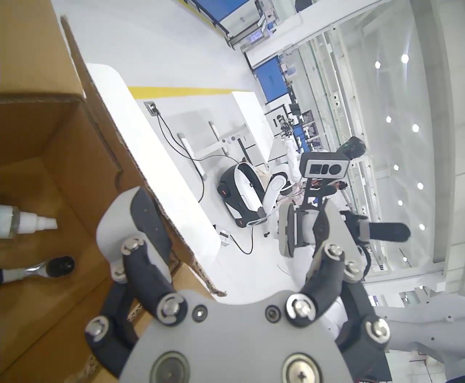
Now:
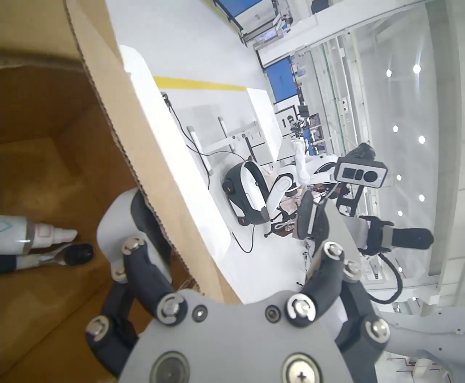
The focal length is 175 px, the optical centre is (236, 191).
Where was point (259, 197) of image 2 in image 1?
[255, 198]
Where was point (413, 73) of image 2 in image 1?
[401, 63]
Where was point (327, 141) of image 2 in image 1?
[322, 136]
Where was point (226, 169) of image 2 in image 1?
[220, 172]
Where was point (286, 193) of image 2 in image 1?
[281, 192]
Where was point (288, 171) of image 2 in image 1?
[281, 170]
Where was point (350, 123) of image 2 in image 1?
[343, 117]
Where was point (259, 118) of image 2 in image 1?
[247, 120]
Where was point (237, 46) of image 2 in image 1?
[223, 50]
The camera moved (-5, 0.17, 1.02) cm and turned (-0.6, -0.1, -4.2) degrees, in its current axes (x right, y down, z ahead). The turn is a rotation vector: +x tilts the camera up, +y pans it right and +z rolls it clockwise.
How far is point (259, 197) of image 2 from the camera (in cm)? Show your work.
In image 1: (255, 198)
Lens distortion: small
With the camera's turn undone = (255, 198) rotated by (0.6, 0.1, 4.2) degrees = (255, 198)
Disparity in x = 255 - 259 = -4 px, too small to triangulate
Estimated depth: about 190.1 cm
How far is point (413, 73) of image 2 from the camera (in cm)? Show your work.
In image 1: (401, 63)
Lens distortion: too large to triangulate
Estimated depth: about 488.9 cm
